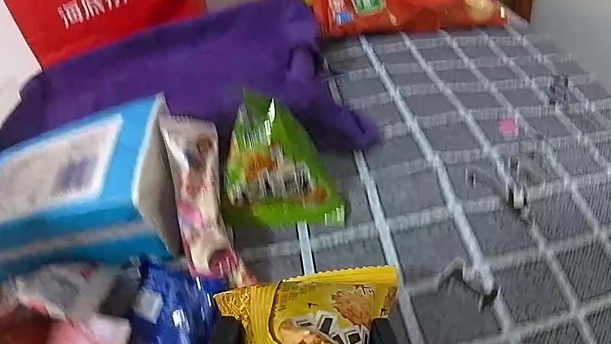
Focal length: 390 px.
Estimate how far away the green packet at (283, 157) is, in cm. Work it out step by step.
True size ≈ 6.3 cm
Endpoints: (282, 224), (284, 107)
Size in the image = sqrt((284 - 282)^2 + (224 - 107)^2) = 117 px
Distance = focal length * true size / size in the image = 390 * 6.3 / 117 = 21.0 cm
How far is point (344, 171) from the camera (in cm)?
23.3
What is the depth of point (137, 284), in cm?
20.1
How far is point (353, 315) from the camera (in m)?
0.104
